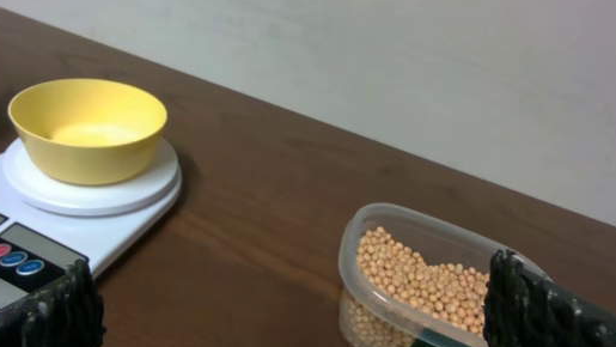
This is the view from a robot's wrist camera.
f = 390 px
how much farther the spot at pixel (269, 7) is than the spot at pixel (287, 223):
17 centimeters
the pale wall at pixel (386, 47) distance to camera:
54 centimeters
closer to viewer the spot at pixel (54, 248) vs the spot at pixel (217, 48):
the spot at pixel (54, 248)
